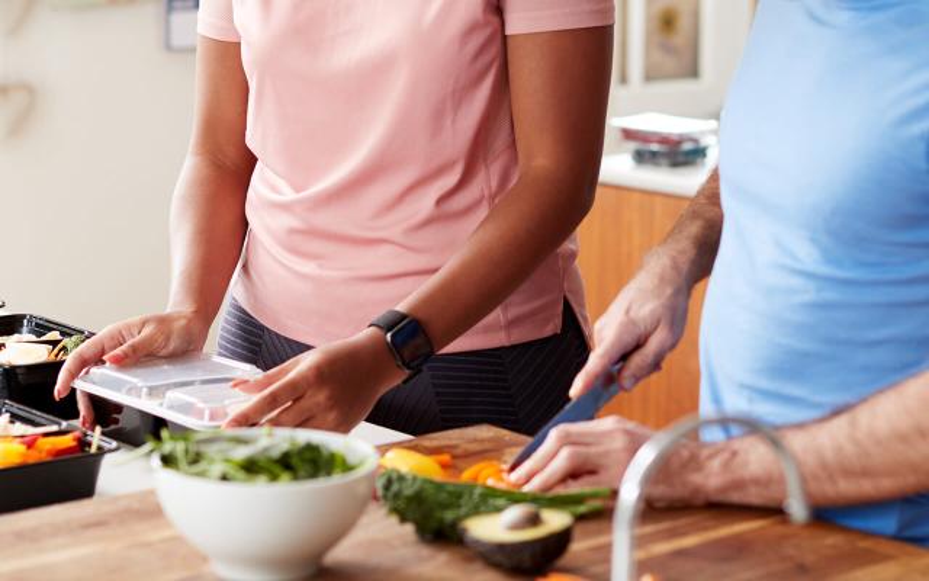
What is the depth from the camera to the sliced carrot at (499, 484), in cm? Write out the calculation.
Edge pixels: (484, 484), (516, 486)
Actual size across the line of sight ≈ 2.8 cm
Size in pixels = √((516 - 484)² + (486 - 484)²) = 32 px
Focal length ≈ 2080 px
Distance from the camera = focal length · actual size / size in pixels = 2080 · 2.8 / 32 = 182.0 cm
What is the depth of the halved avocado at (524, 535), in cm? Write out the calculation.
Edge pixels: (460, 527), (569, 545)
Actual size across the line of sight ≈ 8.7 cm
Size in pixels = √((569 - 460)² + (545 - 527)²) = 110 px
Distance from the camera = focal length · actual size / size in pixels = 2080 · 8.7 / 110 = 164.5 cm
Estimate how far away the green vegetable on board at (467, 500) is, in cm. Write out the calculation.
Edge pixels: (377, 484), (604, 506)
Actual size across the line of sight ≈ 18.6 cm
Size in pixels = √((604 - 377)² + (506 - 484)²) = 228 px
Distance from the camera = focal length · actual size / size in pixels = 2080 · 18.6 / 228 = 169.7 cm
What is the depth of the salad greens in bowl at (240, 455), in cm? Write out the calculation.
Edge pixels: (148, 452), (344, 454)
Actual size across the line of sight ≈ 14.9 cm
Size in pixels = √((344 - 148)² + (454 - 452)²) = 196 px
Distance from the camera = focal length · actual size / size in pixels = 2080 · 14.9 / 196 = 158.1 cm
